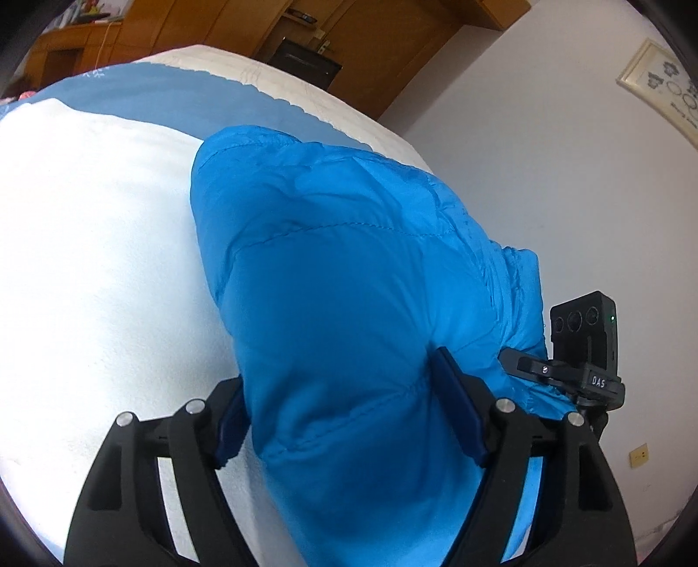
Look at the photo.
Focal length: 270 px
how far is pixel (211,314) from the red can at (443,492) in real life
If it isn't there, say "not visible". not visible
